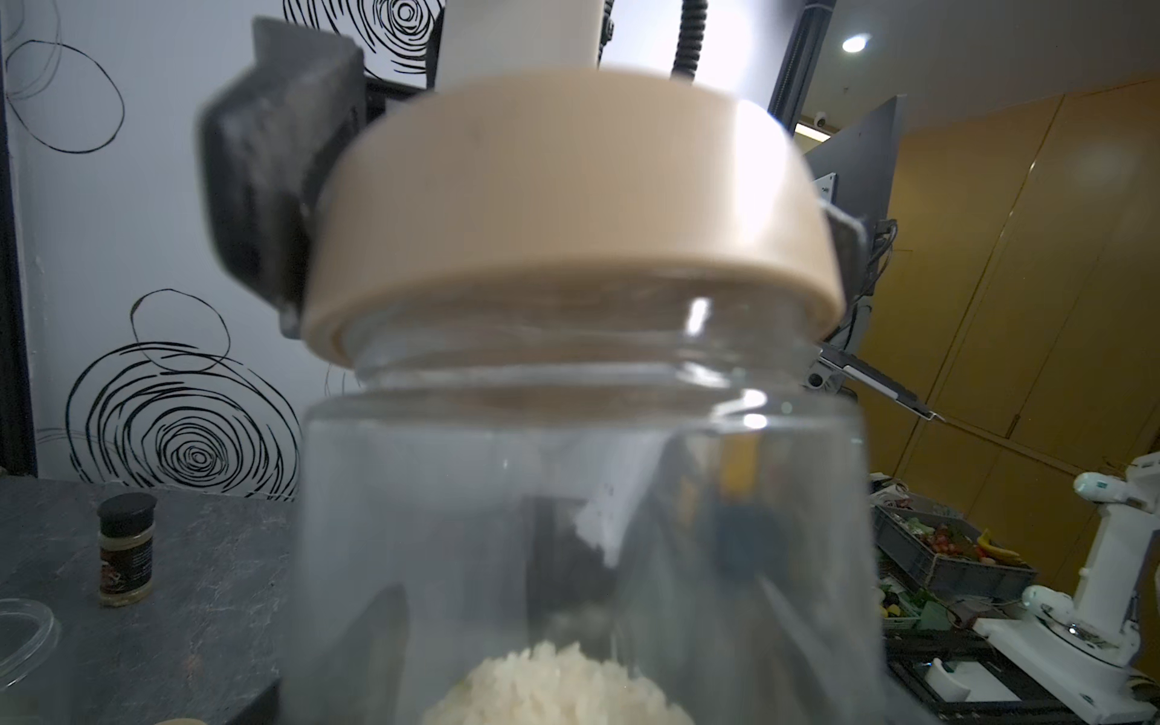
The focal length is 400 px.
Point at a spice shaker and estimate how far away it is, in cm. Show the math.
Location: (127, 512)
Edges: (127, 493), (127, 604)
Span in the image = 604 - 493 = 111 px
True span ≈ 11.3 cm
Distance from the camera = focal length × true span / span in the image = 400 × 11.3 / 111 = 40.7 cm
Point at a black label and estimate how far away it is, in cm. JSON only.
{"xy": [127, 567], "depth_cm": 42.0}
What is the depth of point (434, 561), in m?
0.051
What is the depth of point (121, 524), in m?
0.407
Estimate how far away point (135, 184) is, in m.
0.531
